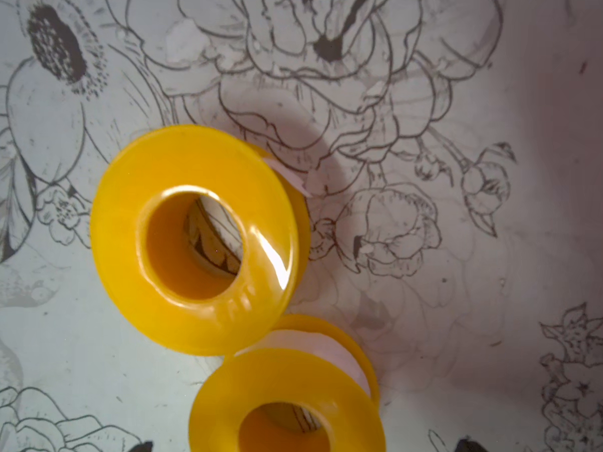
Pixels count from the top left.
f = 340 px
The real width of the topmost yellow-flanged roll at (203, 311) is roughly 2.3in.
